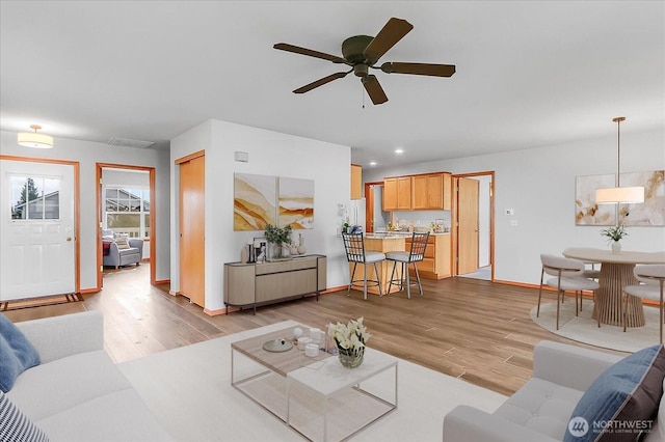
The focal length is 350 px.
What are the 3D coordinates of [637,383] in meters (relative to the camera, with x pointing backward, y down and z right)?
(-1.05, 0.49, 0.91)

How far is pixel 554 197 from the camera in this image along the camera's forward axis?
6.11 meters

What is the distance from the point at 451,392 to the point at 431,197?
544 centimetres

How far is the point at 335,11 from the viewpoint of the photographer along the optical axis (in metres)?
2.17

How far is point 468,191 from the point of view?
800 centimetres

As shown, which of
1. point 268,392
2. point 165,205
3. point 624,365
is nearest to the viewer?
point 624,365

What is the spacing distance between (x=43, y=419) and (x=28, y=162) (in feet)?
18.0

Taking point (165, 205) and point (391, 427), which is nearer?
point (391, 427)

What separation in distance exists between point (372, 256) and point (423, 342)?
221 centimetres

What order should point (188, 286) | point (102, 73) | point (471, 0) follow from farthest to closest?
point (188, 286)
point (102, 73)
point (471, 0)

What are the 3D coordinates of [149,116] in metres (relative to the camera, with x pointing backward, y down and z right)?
(-4.39, -1.30, -2.29)

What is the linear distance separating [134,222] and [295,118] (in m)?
8.04

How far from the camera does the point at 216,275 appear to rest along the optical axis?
4652 mm

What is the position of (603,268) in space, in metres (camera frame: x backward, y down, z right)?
(-4.26, 0.57, 3.27)

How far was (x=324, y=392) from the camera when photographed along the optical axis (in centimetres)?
185

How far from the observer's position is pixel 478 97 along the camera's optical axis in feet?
12.1

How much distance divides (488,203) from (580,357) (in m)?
7.57

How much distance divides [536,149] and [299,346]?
585 centimetres

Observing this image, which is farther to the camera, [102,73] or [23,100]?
[23,100]

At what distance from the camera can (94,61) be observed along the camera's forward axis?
286cm

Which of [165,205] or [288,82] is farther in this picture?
[165,205]

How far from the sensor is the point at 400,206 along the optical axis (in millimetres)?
8211

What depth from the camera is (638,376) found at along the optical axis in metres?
1.10
